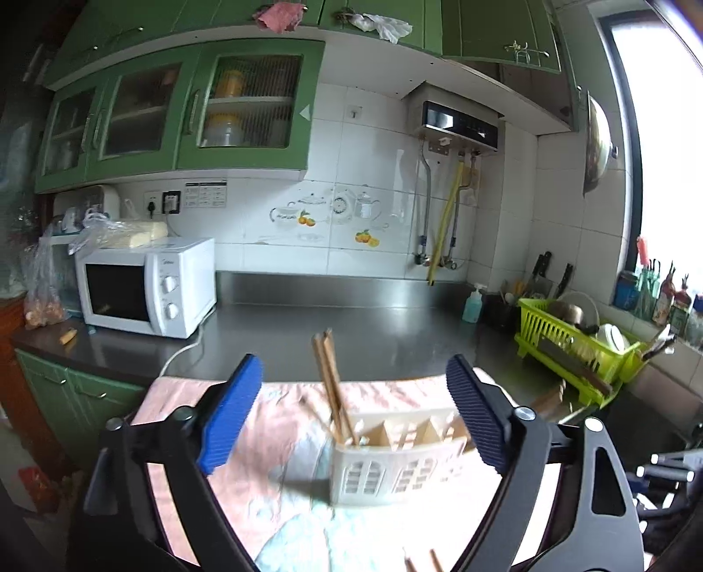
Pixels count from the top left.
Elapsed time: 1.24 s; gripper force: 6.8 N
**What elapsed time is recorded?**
The recorded elapsed time is 1.24 s.

**Is the green dish rack at (x=571, y=347) more remote from the camera than the white slotted utensil caddy at (x=396, y=462)? True or false?**
true

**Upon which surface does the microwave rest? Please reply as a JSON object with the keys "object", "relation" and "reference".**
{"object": "microwave", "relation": "on", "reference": "countertop"}

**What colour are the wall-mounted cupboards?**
The wall-mounted cupboards are green.

**How far away from the viewer does the white microwave at (x=150, y=286) sit? A rough figure will do.**
around 558 mm

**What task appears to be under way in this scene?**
The gripper appears to be placing chopsticks into a slotted holder.

**How far away from the viewer does the steel counter at (x=374, y=334) sit? A rough figure will do.**
around 860 mm

